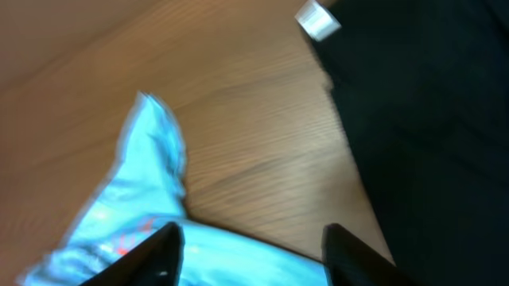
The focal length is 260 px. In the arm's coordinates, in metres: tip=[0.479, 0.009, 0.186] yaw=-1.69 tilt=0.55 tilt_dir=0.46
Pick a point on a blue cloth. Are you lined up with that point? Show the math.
Blue cloth: at (135, 205)
Where the gripper would land: (311, 179)
Offset right in the picture ≈ -0.228 m
Offset up in the picture ≈ -0.043 m
Picture right, in the arm's axes = (cos(yaw), sin(yaw)) = (cos(-1.69), sin(-1.69)) = (-0.119, -0.993)
Picture up, in the arm's axes = (-sin(yaw), cos(yaw)) = (0.993, -0.119)
Move = offset right * picture right + offset up * picture up = -0.228 * (-0.119, -0.993) + (-0.043) * (0.993, -0.119) = (-0.016, 0.232) m
Target = tip + move = (0.479, 0.009) + (-0.016, 0.232) = (0.463, 0.241) m
Length of the move = sqrt((-0.016)^2 + 0.232^2) = 0.233 m
Lined up (within 0.02 m)? 0.233 >= 0.02, so no
